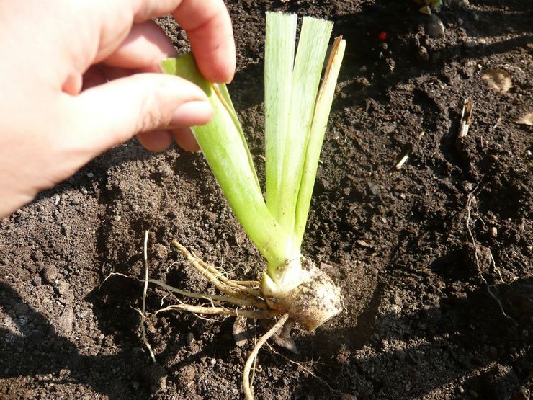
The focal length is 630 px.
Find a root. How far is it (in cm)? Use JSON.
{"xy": [476, 250], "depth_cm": 29.8}
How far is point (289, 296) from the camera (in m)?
0.274
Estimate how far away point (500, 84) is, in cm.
34.7
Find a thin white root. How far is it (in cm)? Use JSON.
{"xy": [196, 294], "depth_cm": 27.7}
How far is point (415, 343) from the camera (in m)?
0.286
